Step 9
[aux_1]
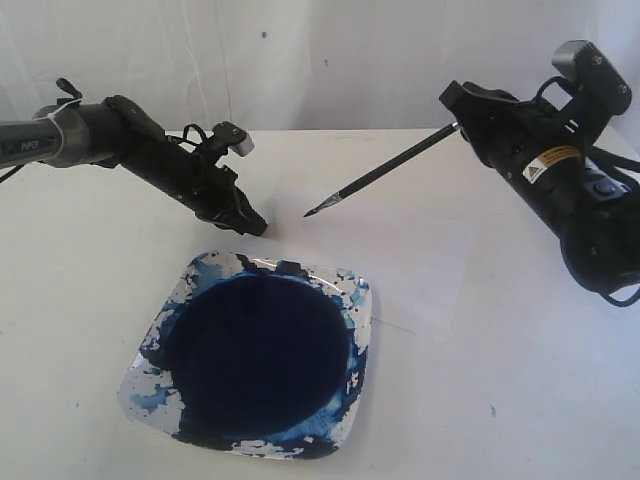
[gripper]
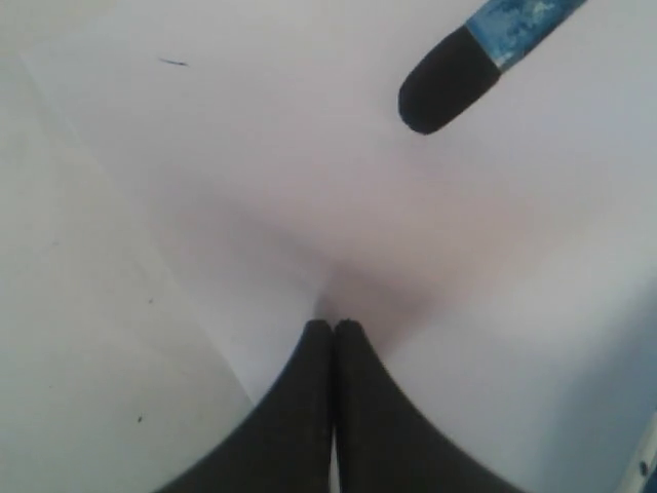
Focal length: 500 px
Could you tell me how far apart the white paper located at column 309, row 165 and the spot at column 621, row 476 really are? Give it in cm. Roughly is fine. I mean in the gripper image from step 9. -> 11
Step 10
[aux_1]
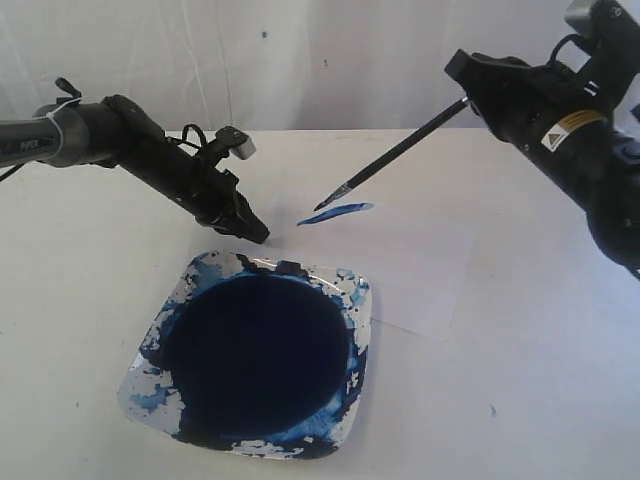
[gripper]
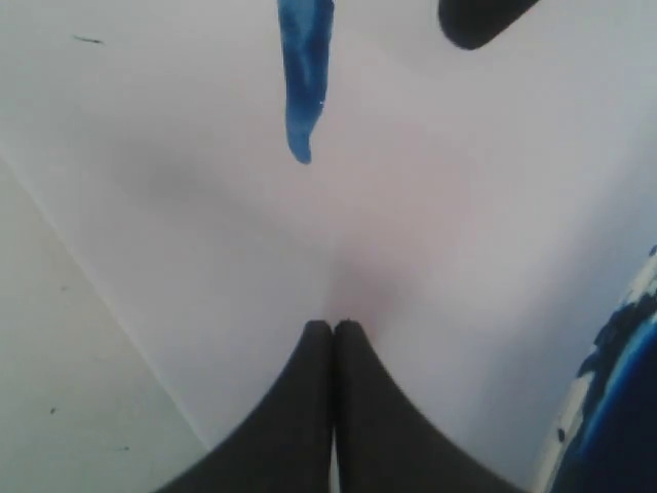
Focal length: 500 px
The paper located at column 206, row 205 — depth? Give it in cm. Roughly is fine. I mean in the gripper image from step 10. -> 13
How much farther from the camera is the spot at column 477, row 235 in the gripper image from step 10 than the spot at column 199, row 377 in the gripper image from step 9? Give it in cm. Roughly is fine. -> 3
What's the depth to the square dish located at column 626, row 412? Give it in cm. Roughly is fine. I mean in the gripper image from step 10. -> 14
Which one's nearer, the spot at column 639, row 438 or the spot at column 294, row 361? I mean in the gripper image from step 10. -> spot at column 294, row 361
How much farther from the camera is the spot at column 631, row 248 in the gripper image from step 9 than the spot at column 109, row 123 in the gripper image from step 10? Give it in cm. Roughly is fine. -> 2
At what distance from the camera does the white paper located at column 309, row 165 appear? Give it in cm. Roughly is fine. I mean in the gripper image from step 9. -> 14
